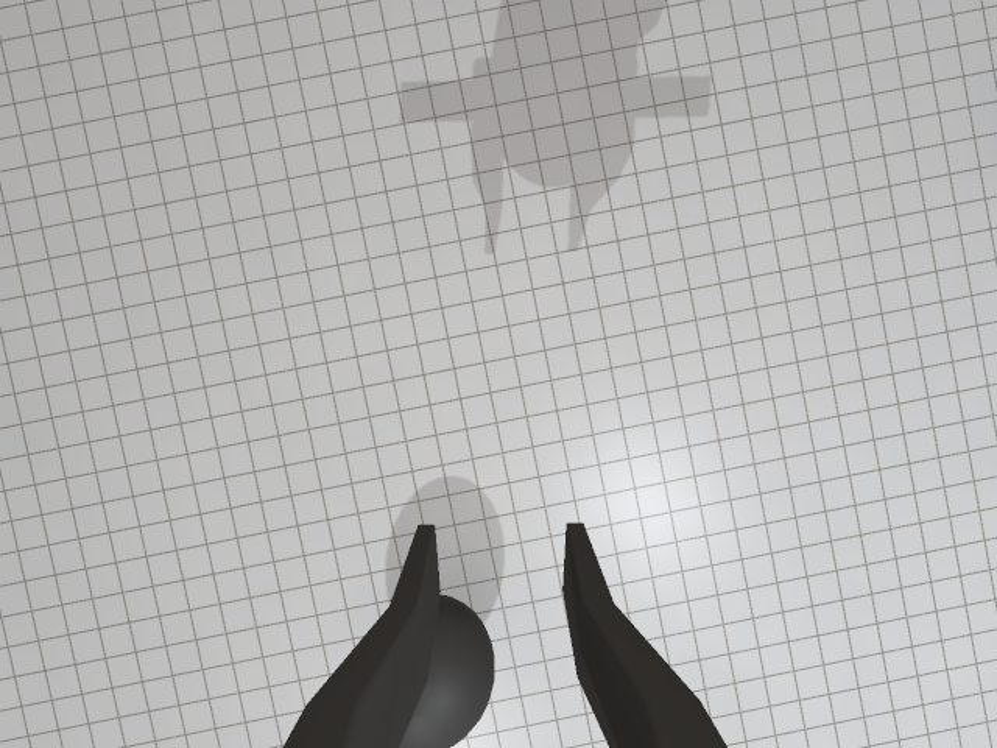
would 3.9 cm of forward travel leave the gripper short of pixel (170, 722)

yes

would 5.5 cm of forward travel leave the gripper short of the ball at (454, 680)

no

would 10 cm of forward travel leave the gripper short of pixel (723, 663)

no

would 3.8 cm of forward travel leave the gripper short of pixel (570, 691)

yes

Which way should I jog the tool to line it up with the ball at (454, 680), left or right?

left

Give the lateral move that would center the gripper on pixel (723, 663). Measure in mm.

111 mm right

